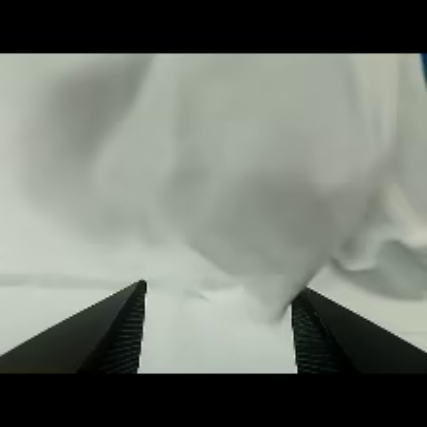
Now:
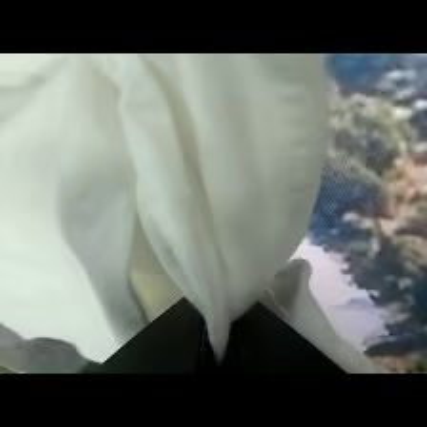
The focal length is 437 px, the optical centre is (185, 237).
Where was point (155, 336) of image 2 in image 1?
on the gripper
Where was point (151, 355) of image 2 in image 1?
on the gripper
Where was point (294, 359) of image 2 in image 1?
on the gripper
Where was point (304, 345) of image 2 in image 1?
on the gripper
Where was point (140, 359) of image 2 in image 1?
on the gripper
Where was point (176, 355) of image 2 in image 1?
on the gripper
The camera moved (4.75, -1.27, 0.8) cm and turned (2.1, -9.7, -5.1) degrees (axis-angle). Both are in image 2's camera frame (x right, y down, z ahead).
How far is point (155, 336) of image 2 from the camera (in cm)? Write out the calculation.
Same point in image 1: it moves with the camera, so can't triangulate
Depth by eye: about 12.2 cm
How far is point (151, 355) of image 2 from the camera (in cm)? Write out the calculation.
Same point in image 1: it moves with the camera, so can't triangulate
Depth by eye: about 11.0 cm
